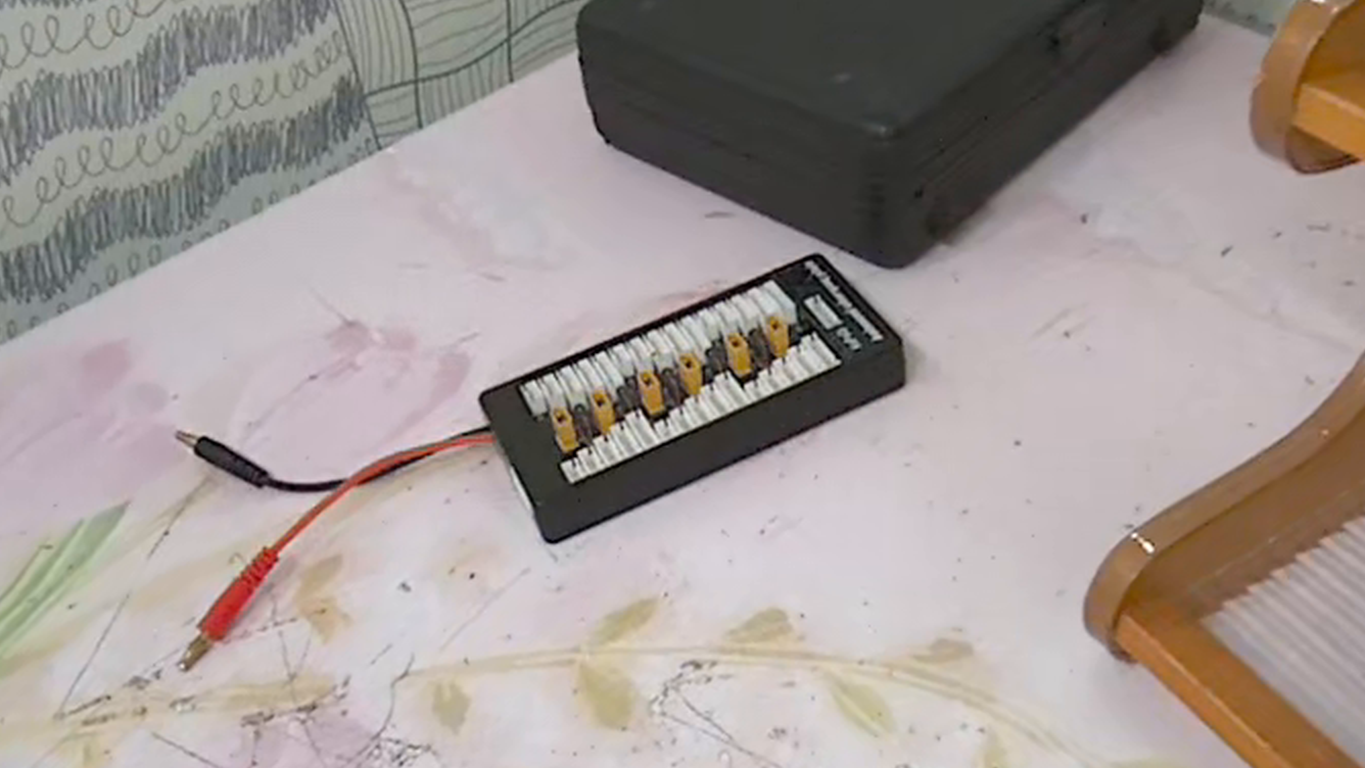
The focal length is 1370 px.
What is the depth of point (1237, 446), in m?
0.46
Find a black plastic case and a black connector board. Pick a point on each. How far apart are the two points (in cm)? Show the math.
Black plastic case: pixel (855, 72), depth ≈ 52.5 cm
Black connector board: pixel (761, 362), depth ≈ 49.0 cm
Difference across the image ≈ 11.3 cm
Depth difference = 52.5 - 49.0 = 3.5 cm
Total distance = sqrt(difference across the image^2 + depth difference^2) = sqrt(11.3^2 + 3.5^2) = 11.8 cm
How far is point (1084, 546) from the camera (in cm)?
43.7
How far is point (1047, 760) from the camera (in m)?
0.39
